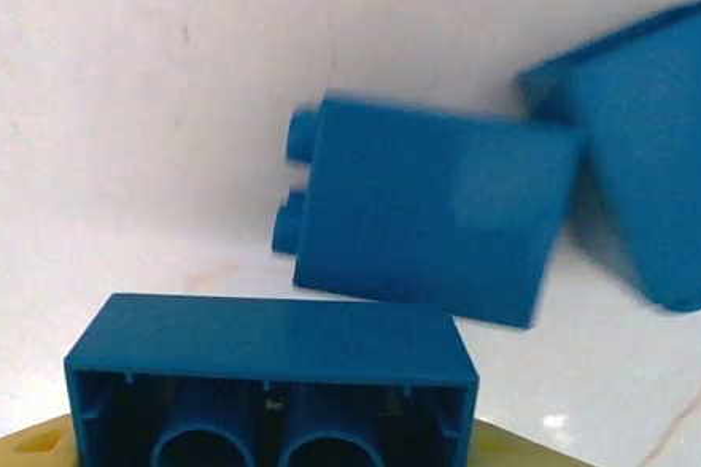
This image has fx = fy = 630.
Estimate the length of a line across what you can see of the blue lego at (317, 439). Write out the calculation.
Physical span ≈ 4.7 cm
Edges: (74, 421), (467, 451)
Span in the image = √((467 − 74)² + (451 − 421)²) = 394 px
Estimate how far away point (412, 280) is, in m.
0.097
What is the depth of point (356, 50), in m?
0.121
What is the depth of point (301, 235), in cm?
9.9
